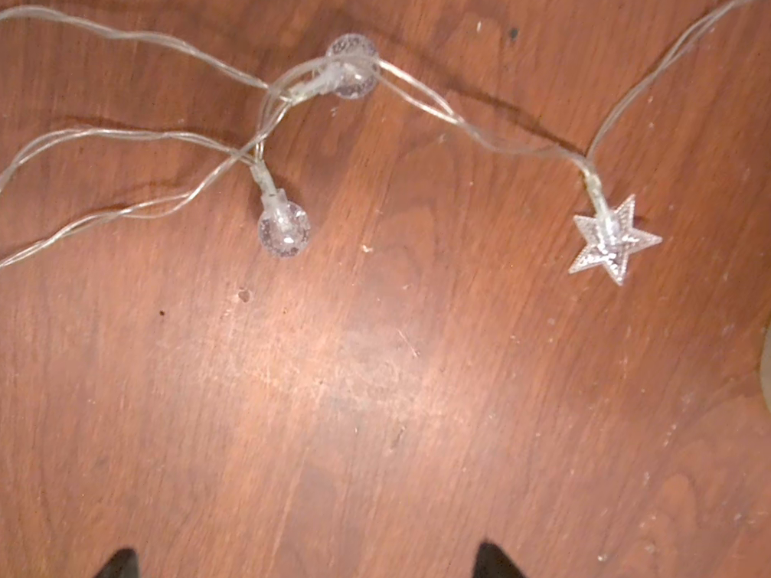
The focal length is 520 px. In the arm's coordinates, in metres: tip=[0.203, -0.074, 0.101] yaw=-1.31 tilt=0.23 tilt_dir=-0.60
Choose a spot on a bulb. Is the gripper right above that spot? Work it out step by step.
Bulb: at (284, 224)
Spot straight below the gripper: (266, 341)
Offset right in the image ≈ 0.007 m
Offset up in the image ≈ 0.041 m
Image right, in the arm's axes = (cos(yaw), sin(yaw)) = (cos(-1.31), sin(-1.31)) = (0.258, -0.966)
Image up, in the arm's axes = (-sin(yaw), cos(yaw)) = (0.966, 0.258)
Move = offset right × image right + offset up × image up = 0.007 × (0.258, -0.966) + 0.041 × (0.966, 0.258) = (0.041, 0.004) m
New position = tip + move = (0.203, -0.074) + (0.041, 0.004) = (0.244, -0.070) m
Distance to move = √(0.041² + 0.004²) = 0.041 m
Lined up (within 0.02 m)? 0.041 ≥ 0.02, so no
